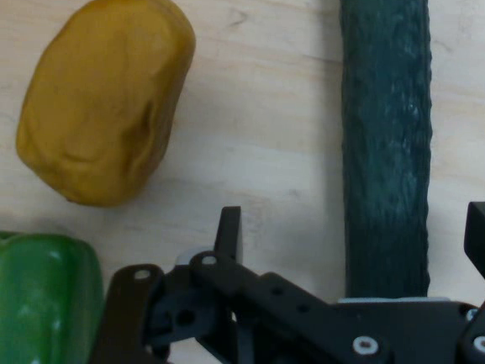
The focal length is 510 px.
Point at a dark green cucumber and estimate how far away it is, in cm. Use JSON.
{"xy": [383, 15], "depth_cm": 21.7}
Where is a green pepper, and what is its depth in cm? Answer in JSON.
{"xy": [51, 282], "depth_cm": 18.7}
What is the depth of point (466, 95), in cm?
25.5
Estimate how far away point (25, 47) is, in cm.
25.3
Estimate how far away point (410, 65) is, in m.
0.215
